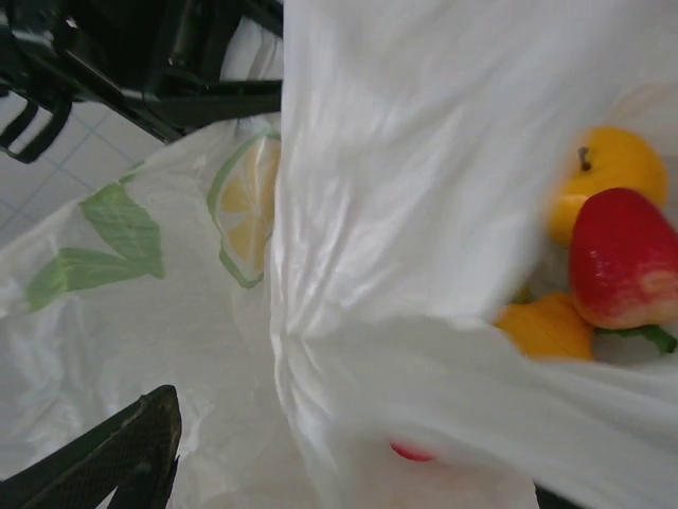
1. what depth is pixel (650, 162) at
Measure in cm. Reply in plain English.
Close to 23.5 cm.
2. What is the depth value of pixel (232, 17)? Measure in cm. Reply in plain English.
Close to 16.1 cm.
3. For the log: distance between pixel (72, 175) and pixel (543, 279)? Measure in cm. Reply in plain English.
Close to 58.3 cm.
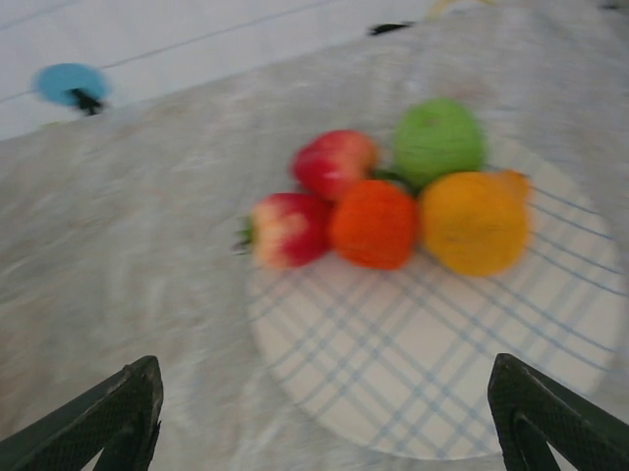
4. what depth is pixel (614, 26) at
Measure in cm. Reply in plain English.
Close to 35.4 cm.
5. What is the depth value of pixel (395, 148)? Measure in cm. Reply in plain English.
Close to 27.8 cm.
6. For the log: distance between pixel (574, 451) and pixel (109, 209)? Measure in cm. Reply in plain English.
Close to 42.2 cm.
